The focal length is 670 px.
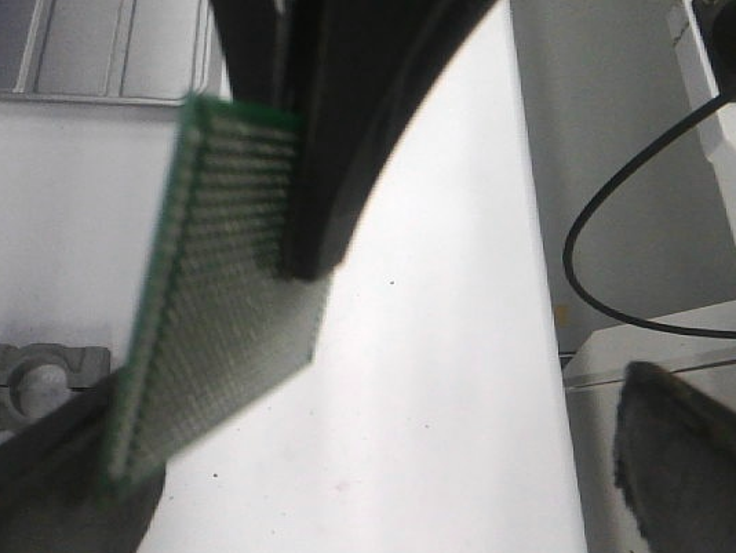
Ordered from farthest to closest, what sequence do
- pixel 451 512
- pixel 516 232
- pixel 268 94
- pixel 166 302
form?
pixel 516 232 > pixel 451 512 > pixel 268 94 > pixel 166 302

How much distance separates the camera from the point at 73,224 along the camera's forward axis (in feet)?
1.111

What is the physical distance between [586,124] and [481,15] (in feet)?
3.851

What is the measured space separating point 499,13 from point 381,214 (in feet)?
0.521

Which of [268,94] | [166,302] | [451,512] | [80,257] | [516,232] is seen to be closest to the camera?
[166,302]

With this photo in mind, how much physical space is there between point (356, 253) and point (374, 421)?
0.085m

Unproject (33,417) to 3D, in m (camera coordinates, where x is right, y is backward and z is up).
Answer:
(-0.146, -0.303, -0.061)

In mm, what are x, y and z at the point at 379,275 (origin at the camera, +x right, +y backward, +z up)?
(6, -344, 1)

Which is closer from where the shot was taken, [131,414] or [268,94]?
[131,414]

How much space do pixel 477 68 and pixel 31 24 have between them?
0.824 feet

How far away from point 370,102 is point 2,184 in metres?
0.301

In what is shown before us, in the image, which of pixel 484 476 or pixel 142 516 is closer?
pixel 142 516

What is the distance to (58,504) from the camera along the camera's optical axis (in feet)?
0.251

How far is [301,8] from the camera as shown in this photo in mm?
104

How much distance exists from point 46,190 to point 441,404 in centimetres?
22.3

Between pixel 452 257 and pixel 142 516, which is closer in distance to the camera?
pixel 142 516

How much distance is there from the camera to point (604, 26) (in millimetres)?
1295

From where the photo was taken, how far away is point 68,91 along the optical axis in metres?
0.361

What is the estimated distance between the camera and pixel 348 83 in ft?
0.339

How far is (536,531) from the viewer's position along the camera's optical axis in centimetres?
30.7

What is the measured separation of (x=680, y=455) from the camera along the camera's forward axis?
0.091m

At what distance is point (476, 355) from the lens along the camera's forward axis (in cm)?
33.3

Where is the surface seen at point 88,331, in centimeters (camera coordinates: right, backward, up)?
(-13.0, -32.1, -2.5)
